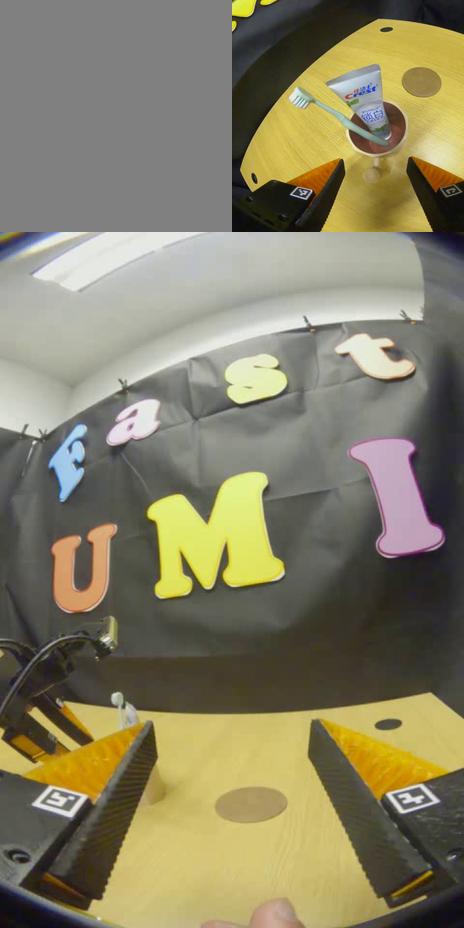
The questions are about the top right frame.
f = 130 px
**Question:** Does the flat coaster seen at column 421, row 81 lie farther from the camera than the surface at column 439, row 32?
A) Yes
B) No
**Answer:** B

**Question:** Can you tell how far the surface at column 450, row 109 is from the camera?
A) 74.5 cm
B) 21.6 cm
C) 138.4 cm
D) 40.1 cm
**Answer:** B

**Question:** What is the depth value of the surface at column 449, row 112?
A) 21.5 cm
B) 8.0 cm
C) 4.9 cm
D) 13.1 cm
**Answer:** A

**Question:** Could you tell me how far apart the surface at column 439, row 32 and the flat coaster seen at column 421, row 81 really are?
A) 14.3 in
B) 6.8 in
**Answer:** A

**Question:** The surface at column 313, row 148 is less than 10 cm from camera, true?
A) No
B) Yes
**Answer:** A

